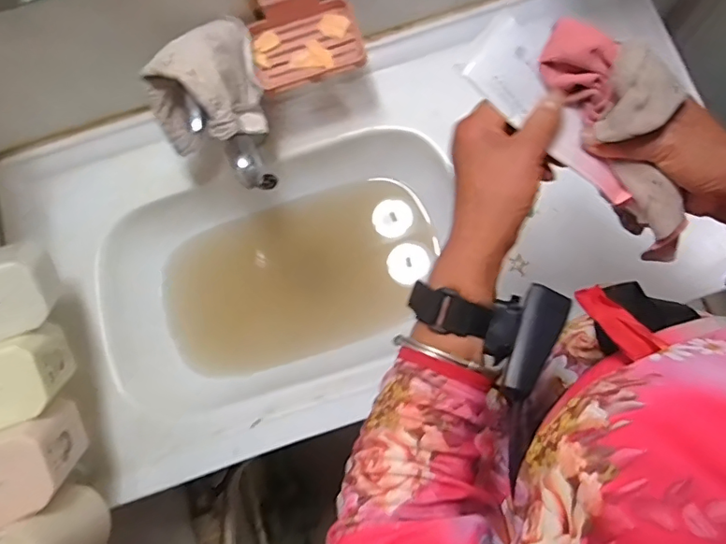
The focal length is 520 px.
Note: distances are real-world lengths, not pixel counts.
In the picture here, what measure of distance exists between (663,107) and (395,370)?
0.797ft

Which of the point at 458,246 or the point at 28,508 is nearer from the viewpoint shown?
the point at 458,246

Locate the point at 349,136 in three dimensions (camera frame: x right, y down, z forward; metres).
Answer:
(-0.016, -0.180, 0.683)

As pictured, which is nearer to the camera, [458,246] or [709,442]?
[709,442]

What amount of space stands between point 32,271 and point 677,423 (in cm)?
52.8

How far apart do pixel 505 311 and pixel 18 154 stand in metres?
0.694

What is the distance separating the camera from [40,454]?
465mm

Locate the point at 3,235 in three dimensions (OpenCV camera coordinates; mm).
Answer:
(-449, -49, 702)

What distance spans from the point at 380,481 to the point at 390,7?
59.9 cm

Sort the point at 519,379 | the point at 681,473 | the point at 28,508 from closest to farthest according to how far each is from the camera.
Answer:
the point at 681,473 → the point at 519,379 → the point at 28,508

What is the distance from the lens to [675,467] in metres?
0.199

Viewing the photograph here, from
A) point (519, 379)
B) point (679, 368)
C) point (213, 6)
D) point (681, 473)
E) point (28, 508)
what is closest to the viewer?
point (681, 473)

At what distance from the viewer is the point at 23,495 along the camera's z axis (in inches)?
18.17

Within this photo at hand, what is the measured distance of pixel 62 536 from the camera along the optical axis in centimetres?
48.5

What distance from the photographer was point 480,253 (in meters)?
0.327

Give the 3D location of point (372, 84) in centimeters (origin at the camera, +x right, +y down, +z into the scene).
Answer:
(1.5, -25.5, 69.1)

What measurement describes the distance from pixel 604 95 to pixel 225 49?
15.12 inches

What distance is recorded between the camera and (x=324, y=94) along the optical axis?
0.689m

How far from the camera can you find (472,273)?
12.85 inches

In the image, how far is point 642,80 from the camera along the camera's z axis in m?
0.313

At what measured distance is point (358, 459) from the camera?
0.322 meters

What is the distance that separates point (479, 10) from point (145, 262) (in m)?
0.549

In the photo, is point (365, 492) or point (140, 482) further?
point (140, 482)
